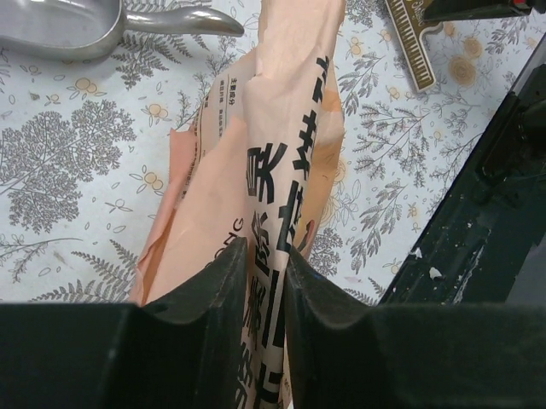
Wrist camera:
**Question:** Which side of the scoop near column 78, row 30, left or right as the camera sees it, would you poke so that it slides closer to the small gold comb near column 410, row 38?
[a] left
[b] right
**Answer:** a

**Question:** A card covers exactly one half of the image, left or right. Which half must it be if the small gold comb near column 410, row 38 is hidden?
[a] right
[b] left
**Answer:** a

